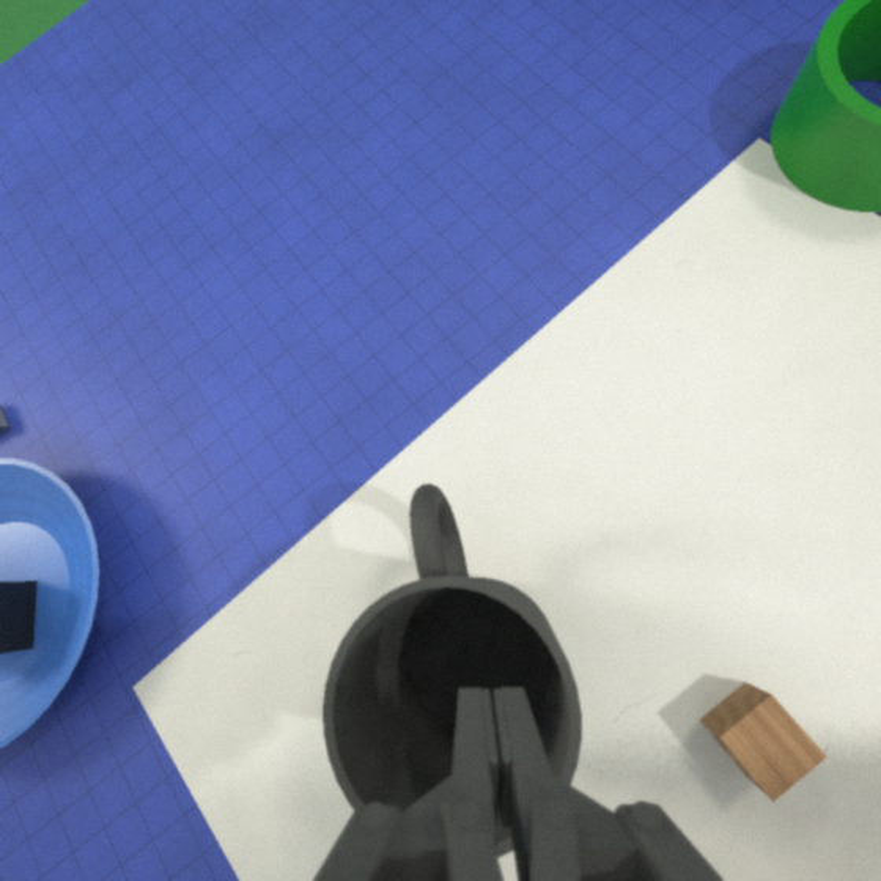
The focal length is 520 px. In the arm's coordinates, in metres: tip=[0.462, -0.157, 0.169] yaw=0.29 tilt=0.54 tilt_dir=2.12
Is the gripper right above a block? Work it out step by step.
Block: pixel (762, 740)
Spot straight below the gripper: (509, 649)
Gap right in the image ≈ 0.094 m
Gap up in the image ≈ -0.028 m
Image right, in the arm's axes = (cos(yaw), sin(yaw)) = (cos(0.29), sin(0.29)) = (0.958, 0.286)
Image up, in the arm's axes = (-sin(yaw), cos(yaw)) = (-0.286, 0.958)
Move = gap right × image right + gap up × image up = 0.094 × (0.958, 0.286) + (-0.028) × (-0.286, 0.958) = (0.098, 0.000) m
New position = tip + move = (0.462, -0.157) + (0.098, 0.000) = (0.560, -0.157) m
Length of the move = √(0.098² + 0.000²) = 0.098 m
Lined up (within 0.02 m)? 0.098 ≥ 0.02, so no
